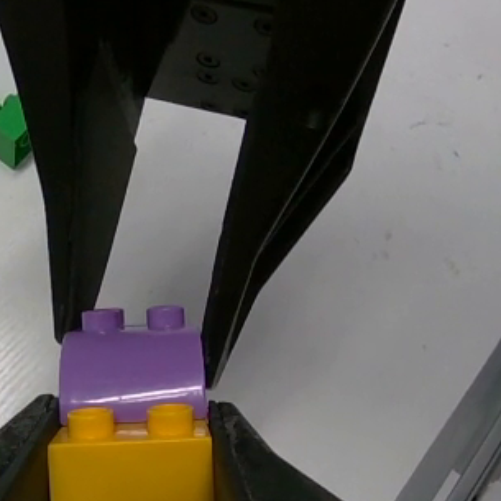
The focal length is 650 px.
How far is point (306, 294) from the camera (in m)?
0.421
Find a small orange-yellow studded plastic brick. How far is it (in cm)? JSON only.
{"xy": [124, 480], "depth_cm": 12.3}
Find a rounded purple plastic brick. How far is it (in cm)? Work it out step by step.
Position in the image: (124, 368)
Endpoints: (59, 368), (203, 361)
Apparent span = √((203 - 59)² + (368 - 361)²) = 144 px
Actual span ≈ 3.1 cm
Depth = focal length × actual span / apparent span = 650 × 3.1 / 144 = 14.0 cm
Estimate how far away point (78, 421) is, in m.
0.127
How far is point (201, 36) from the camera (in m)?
0.157
